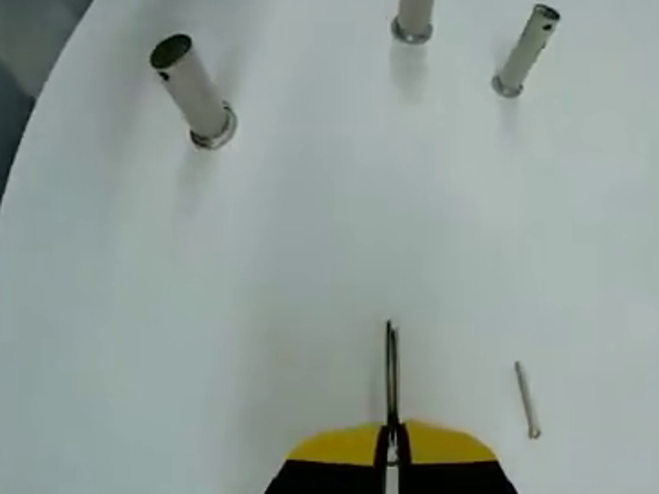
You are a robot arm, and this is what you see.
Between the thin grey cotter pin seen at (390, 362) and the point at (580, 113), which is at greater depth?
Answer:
The point at (580, 113)
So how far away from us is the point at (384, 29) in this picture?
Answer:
~8.2 in
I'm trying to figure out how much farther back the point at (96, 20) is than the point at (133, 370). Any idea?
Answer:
~2.7 in
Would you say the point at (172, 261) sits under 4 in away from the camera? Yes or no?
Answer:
No
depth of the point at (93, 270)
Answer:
~7.1 in
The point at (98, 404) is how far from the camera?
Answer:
~6.4 in
